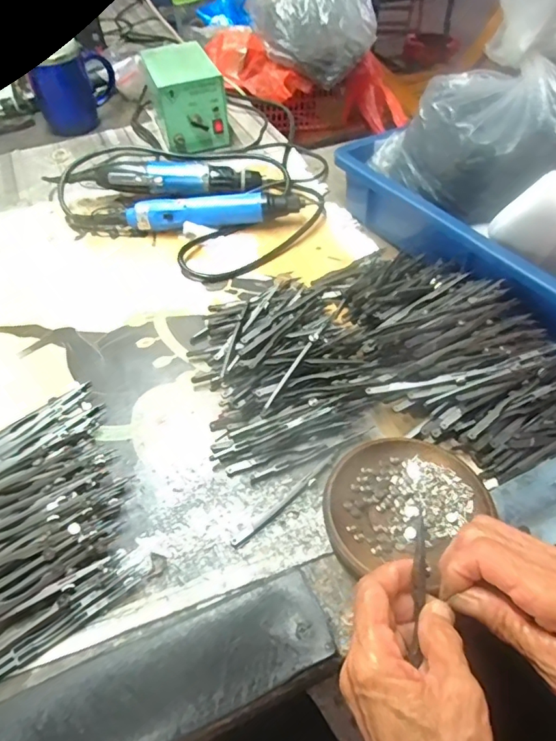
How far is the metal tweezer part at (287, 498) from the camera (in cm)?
37.2
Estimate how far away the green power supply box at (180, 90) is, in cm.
72.0
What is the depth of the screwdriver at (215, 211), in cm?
59.1
